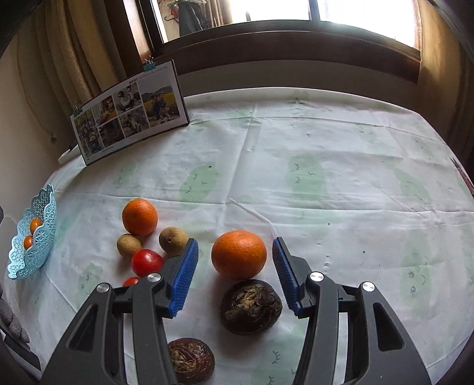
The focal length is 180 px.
Operator: In a copy of this image mirrored top-to-bottom, is the red tomato @ [147, 261] to the left or right of the large orange @ [238, 253]?
Robot: left
Operator: To push the dark wrinkled fruit @ [250, 306] toward the red tomato @ [147, 261], which side of the dark wrinkled fruit @ [250, 306] does my hand go on, right or left, from the camera's view?
Robot: right
